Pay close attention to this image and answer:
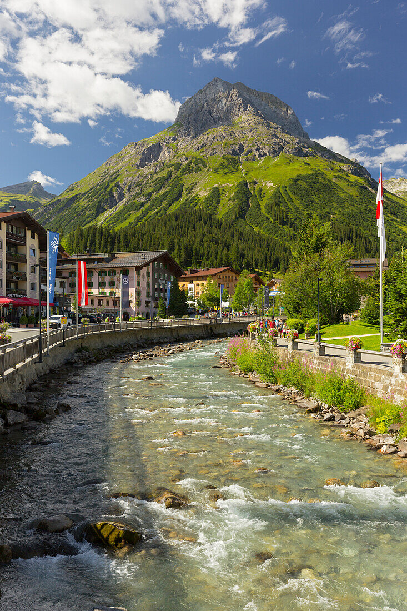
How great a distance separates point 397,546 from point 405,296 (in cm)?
2887

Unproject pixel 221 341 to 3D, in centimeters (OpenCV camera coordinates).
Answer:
(290, 594, 6412)

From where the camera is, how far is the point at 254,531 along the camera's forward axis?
27.3 feet

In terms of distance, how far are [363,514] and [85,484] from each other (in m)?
7.06

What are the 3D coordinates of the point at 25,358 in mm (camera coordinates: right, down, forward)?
(-10400, 3094, 22922)

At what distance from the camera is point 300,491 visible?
1011 cm

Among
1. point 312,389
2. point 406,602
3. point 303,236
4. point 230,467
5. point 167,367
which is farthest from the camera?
point 303,236

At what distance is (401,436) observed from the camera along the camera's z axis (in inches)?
527

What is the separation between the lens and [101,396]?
73.9ft

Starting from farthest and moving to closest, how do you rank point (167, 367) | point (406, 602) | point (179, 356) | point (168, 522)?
1. point (179, 356)
2. point (167, 367)
3. point (168, 522)
4. point (406, 602)

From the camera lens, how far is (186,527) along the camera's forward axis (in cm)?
847

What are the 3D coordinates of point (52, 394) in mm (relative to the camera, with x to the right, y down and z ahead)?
(-8626, 5090, 22438)

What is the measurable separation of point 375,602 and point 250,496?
389 cm

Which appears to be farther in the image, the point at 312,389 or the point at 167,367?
the point at 167,367

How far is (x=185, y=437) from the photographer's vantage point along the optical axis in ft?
47.6

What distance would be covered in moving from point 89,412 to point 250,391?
931 cm

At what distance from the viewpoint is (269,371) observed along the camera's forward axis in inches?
1014

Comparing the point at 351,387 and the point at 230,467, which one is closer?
the point at 230,467

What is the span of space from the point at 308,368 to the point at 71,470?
14.3m

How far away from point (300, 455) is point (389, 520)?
4.04 m

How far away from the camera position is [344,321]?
61188mm

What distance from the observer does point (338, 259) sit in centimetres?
5869
